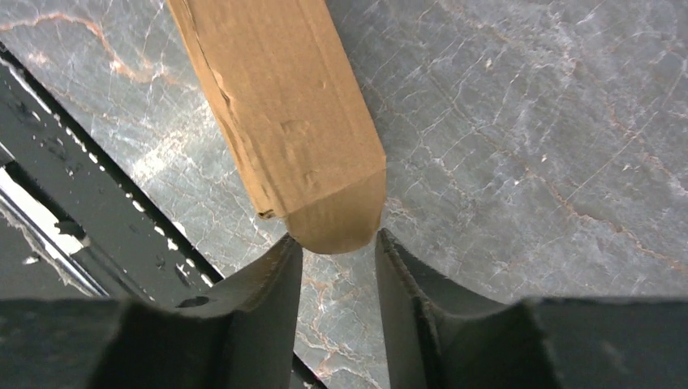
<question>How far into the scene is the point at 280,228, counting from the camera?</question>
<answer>23.4 cm</answer>
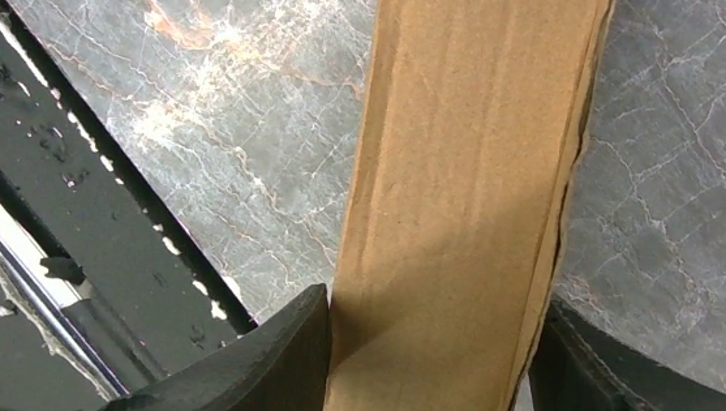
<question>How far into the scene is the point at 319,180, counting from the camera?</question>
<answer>23.1 cm</answer>
